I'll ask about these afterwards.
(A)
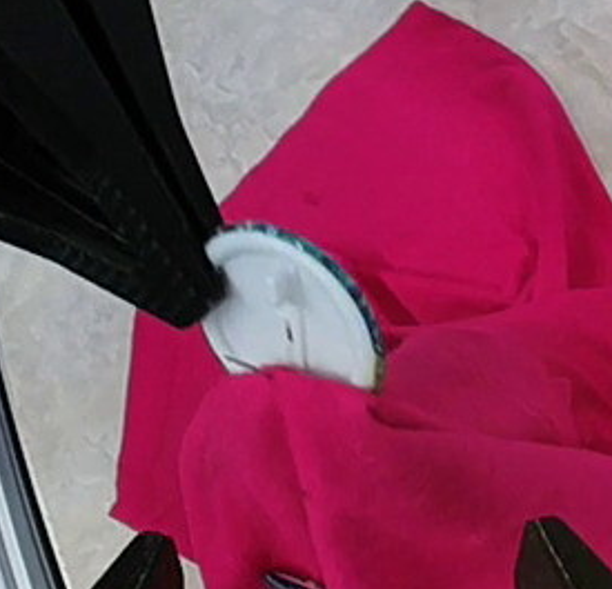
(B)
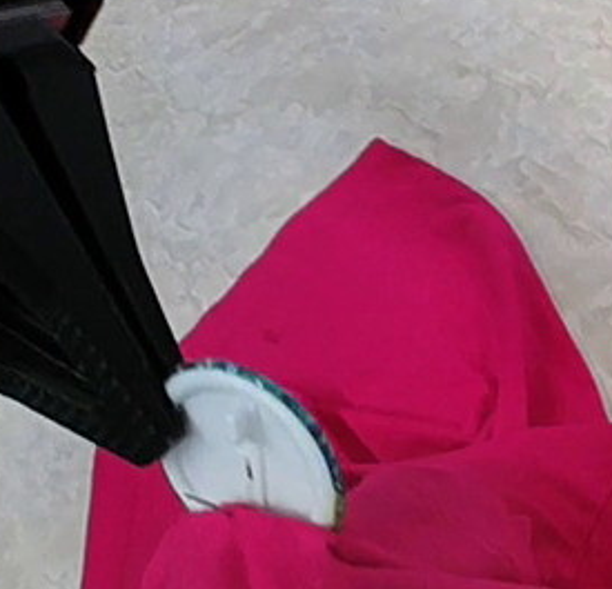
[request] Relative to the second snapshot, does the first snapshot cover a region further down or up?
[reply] down
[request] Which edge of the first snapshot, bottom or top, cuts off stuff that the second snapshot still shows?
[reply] top
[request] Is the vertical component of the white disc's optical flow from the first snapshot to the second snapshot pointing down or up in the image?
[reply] down
